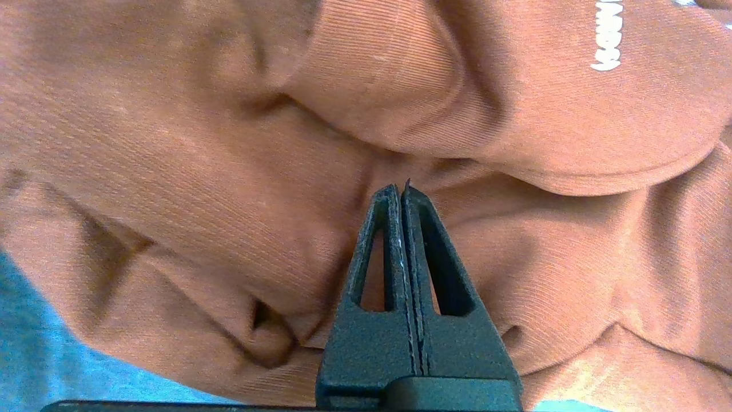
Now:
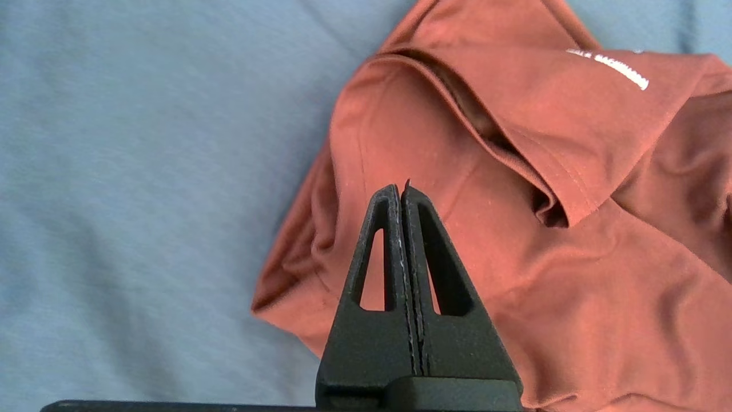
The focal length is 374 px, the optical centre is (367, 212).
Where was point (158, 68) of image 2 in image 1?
out of view
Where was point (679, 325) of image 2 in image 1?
out of view
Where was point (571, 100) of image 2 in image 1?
out of view
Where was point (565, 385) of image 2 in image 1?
out of view
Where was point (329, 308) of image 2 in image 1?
hidden
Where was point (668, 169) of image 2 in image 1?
out of view
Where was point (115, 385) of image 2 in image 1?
out of view
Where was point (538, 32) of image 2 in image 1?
out of view
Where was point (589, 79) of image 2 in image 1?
out of view
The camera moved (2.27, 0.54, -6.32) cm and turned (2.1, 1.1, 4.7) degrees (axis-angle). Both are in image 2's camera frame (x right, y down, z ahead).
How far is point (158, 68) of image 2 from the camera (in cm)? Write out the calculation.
In image 1: out of view, so can't triangulate
Depth ≈ 16.9 cm
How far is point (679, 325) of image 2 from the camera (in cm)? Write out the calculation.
In image 1: out of view, so can't triangulate
Depth ≈ 23.5 cm
